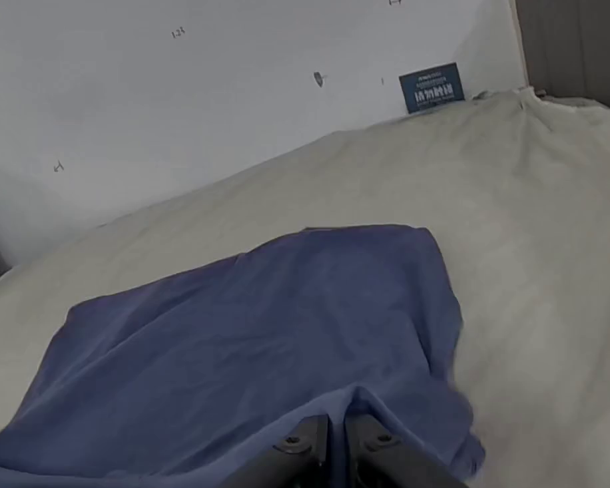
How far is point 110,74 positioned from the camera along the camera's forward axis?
1039 mm

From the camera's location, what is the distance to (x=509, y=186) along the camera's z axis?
488mm

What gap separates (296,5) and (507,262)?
0.914 metres

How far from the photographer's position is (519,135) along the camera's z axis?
0.607 metres

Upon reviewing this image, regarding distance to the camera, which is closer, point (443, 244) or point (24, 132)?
point (443, 244)

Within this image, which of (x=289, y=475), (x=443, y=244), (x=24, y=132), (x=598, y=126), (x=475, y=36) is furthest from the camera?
(x=24, y=132)

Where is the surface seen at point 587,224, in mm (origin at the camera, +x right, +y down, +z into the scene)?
(329, -26, 361)

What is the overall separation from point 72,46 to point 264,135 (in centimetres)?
73.3

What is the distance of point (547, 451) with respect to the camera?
0.680 feet

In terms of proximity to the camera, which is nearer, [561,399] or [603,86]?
[561,399]

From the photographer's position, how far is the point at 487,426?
0.807 feet

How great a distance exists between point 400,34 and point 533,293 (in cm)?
89.0

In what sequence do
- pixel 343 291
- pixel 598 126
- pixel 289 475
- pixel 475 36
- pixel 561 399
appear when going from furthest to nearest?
1. pixel 475 36
2. pixel 598 126
3. pixel 343 291
4. pixel 561 399
5. pixel 289 475

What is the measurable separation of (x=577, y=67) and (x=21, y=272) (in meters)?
1.761

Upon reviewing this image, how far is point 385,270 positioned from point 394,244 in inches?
1.69

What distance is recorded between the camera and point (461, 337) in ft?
1.064

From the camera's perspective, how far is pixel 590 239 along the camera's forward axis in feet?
1.119

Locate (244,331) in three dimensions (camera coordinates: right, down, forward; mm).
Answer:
(-63, 89, 380)

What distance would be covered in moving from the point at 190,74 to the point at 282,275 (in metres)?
0.879

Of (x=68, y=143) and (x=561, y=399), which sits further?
(x=68, y=143)

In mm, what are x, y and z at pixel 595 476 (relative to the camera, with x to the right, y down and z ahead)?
(196, 161, 174)

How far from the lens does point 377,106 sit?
3.458 ft

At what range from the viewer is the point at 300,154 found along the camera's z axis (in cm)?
101.6
